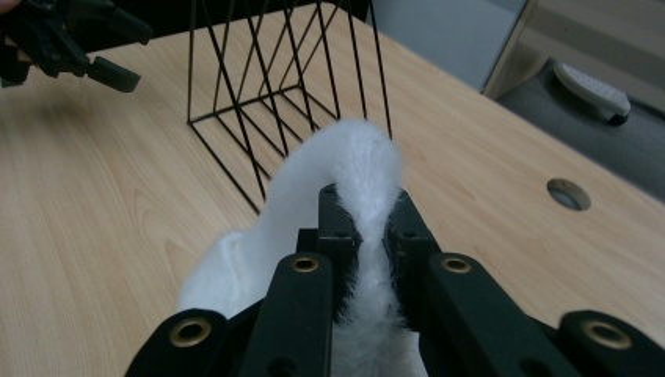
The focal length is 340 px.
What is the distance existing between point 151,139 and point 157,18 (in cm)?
136.2

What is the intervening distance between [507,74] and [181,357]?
1.713 meters

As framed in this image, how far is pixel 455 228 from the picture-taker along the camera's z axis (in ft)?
1.127

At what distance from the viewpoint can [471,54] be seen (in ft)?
4.738

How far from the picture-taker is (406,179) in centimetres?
37.9

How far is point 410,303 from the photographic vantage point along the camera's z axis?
0.269 ft

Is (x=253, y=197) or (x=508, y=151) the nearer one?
(x=253, y=197)

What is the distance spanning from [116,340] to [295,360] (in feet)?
0.859

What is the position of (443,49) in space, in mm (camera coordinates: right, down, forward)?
(503, -627, 1536)

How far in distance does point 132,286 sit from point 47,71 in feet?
0.671

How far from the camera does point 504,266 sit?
1.052 feet

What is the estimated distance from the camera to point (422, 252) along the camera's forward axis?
3.14 inches

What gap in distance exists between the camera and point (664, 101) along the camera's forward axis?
3.510 feet

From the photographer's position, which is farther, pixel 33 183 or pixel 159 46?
pixel 159 46

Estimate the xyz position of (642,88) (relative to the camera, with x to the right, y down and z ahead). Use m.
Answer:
(1.004, -0.321, 1.096)

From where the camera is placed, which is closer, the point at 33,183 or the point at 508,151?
the point at 33,183

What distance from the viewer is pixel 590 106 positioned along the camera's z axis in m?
1.643

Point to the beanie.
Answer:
(356, 168)
